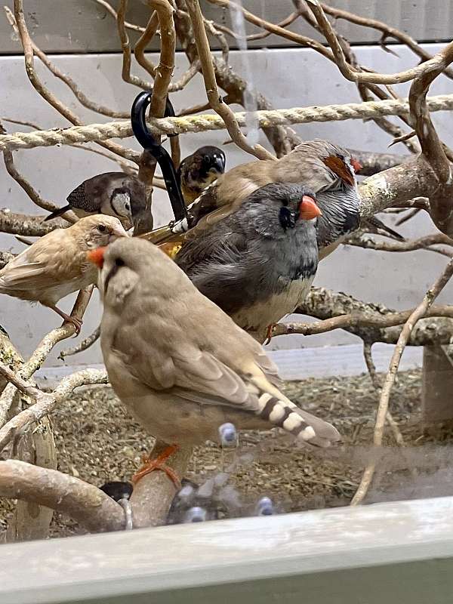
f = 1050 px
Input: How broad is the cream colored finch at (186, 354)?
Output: about 1.8 in
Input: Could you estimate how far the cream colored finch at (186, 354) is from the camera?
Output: about 14.5 in
